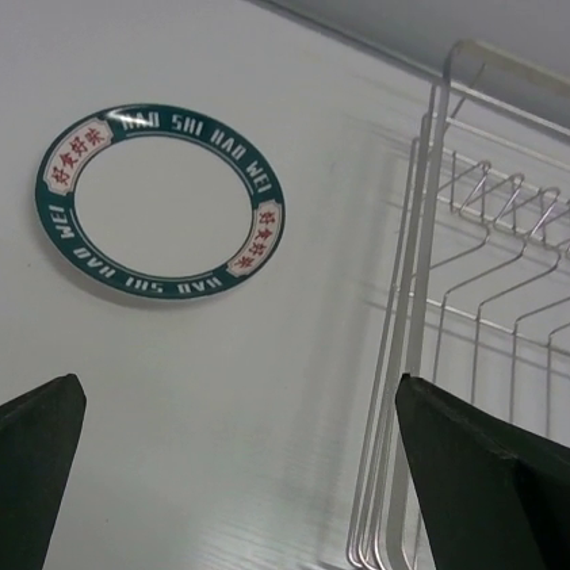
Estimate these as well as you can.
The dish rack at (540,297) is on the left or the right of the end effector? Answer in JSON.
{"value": "right"}
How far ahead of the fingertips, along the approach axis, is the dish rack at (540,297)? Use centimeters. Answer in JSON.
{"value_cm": 22.7}
